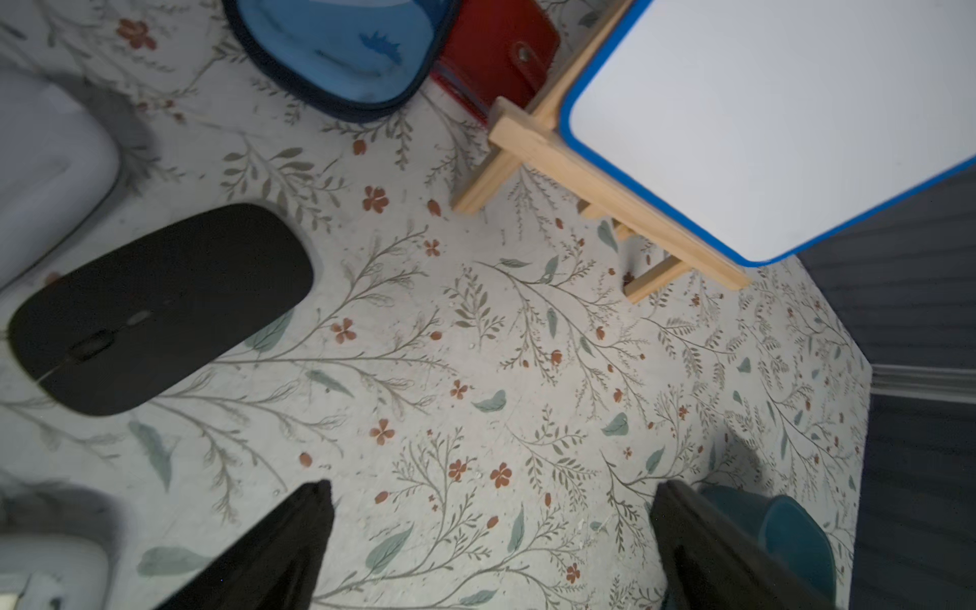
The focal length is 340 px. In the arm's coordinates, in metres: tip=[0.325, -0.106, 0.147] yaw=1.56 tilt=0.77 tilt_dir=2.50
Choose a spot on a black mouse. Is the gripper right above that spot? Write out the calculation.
Black mouse: at (157, 311)
Spot straight below the gripper: (380, 418)
Gap right in the image ≈ -0.103 m
Gap up in the image ≈ 0.055 m
Image right, in the arm's axes = (cos(yaw), sin(yaw)) = (cos(1.56), sin(1.56)) = (0.011, 1.000)
Image up, in the arm's axes = (-sin(yaw), cos(yaw)) = (-1.000, 0.011)
Move = gap right · image right + gap up · image up = -0.103 · (0.011, 1.000) + 0.055 · (-1.000, 0.011) = (-0.056, -0.102) m
Target = tip + move = (0.325, -0.106) + (-0.056, -0.102) = (0.269, -0.208) m
Distance to move = √((-0.056)² + (-0.102)²) = 0.116 m
Lined up (within 0.02 m)? 0.116 ≥ 0.02, so no
